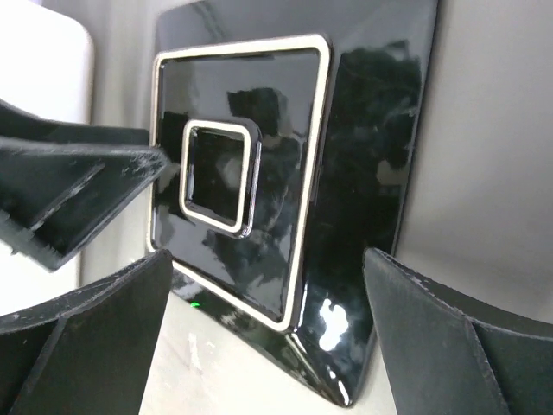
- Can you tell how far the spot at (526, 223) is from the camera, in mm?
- 119 millimeters
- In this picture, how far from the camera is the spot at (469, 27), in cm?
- 12.5 centimeters
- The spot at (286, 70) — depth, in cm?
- 17.2 centimeters
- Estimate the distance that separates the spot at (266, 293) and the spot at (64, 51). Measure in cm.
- 29.3 centimeters
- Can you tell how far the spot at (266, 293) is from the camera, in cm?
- 19.9 centimeters
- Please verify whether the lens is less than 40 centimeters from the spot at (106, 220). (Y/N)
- Y
